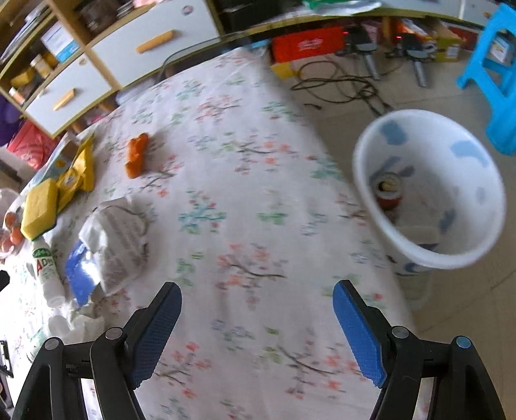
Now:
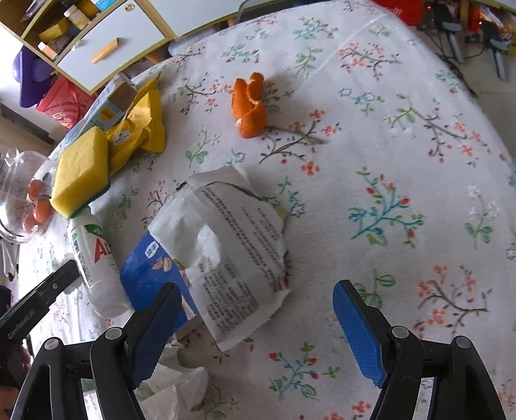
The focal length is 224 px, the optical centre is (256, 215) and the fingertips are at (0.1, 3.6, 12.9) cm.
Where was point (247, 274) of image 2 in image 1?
[120, 253]
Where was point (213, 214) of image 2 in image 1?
[106, 223]
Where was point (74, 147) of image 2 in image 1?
[36, 191]
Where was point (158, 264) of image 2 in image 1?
[83, 256]
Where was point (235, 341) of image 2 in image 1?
[116, 292]
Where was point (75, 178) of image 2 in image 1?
[36, 216]
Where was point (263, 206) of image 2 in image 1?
[135, 218]
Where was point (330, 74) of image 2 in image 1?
[188, 126]
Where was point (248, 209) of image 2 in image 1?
[125, 220]
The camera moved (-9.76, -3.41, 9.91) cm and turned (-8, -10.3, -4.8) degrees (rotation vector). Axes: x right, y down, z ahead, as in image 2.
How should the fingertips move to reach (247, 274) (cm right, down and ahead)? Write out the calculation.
Match in image 1: (120, 253)
Lens distortion: too large to triangulate
Depth ≈ 12.0 cm
Right of the camera = (x − centre x) × depth / focal length = (247 − 256) × 12.0 / 224 = -0.5 cm
Down from the camera = (y − centre y) × depth / focal length = (274 − 215) × 12.0 / 224 = 3.2 cm
Offset = (right, down, depth) − fingertips = (-0.5, 3.2, 12.0) − (0.1, 3.6, 12.9) = (-0.6, -0.4, -0.9) cm
Between the fingers? yes
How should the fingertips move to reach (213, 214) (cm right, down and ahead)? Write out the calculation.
Match in image 1: (106, 223)
Lens distortion: too large to triangulate
Depth ≈ 12.5 cm
Right of the camera = (x − centre x) × depth / focal length = (213 − 256) × 12.5 / 224 = -2.4 cm
Down from the camera = (y − centre y) × depth / focal length = (214 − 215) × 12.5 / 224 = -0.1 cm
Offset = (right, down, depth) − fingertips = (-2.4, -0.1, 12.5) − (0.1, 3.6, 12.9) = (-2.5, -3.7, -0.4) cm
Between the fingers? no
